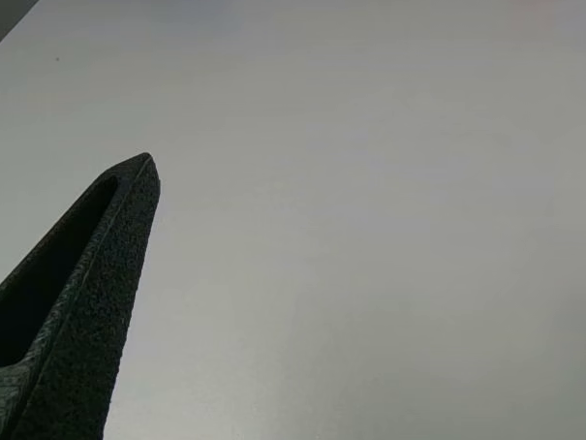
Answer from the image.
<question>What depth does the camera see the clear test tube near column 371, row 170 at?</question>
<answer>not in frame</answer>
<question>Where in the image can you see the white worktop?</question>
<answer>column 379, row 185</answer>
